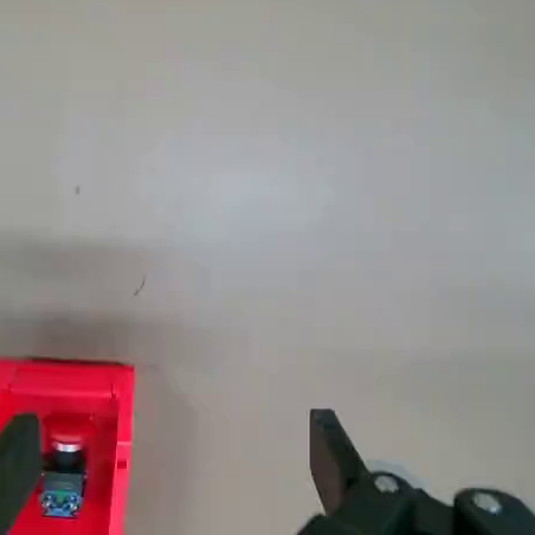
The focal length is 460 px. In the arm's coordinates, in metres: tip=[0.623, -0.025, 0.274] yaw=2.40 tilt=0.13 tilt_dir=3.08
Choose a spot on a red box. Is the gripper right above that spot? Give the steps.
Red box: at (14, 400)
Spot straight below the gripper: (166, 304)
Error right in the picture ~ -0.123 m
Error up in the picture ~ -0.070 m
Picture right, in the arm's axes = (cos(yaw), sin(yaw)) = (cos(2.40), sin(2.40)) = (-0.737, 0.675)
Picture up, in the arm's axes = (-sin(yaw), cos(yaw)) = (-0.675, -0.737)
Move = error right * picture right + error up * picture up = -0.123 * (-0.737, 0.675) + (-0.070) * (-0.675, -0.737) = (0.138, -0.031) m
Goal = tip + move = (0.623, -0.025) + (0.138, -0.031) = (0.761, -0.056) m
Length of the move = sqrt(0.138**2 + (-0.031)**2) = 0.141 m
Lined up (within 0.02 m)? 0.141 >= 0.02, so no
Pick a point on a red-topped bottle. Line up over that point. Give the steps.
Red-topped bottle: at (64, 476)
Spot straight below the gripper: (166, 304)
Error right in the picture ~ -0.091 m
Error up in the picture ~ -0.145 m
Picture right, in the arm's axes = (cos(yaw), sin(yaw)) = (cos(2.40), sin(2.40)) = (-0.737, 0.675)
Picture up, in the arm's axes = (-sin(yaw), cos(yaw)) = (-0.675, -0.737)
Move = error right * picture right + error up * picture up = -0.091 * (-0.737, 0.675) + (-0.145) * (-0.675, -0.737) = (0.165, 0.045) m
Goal = tip + move = (0.623, -0.025) + (0.165, 0.045) = (0.788, 0.020) m
Length of the move = sqrt(0.165**2 + 0.045**2) = 0.171 m
Already lined up (within 0.02 m)? 0.171 >= 0.02, so no
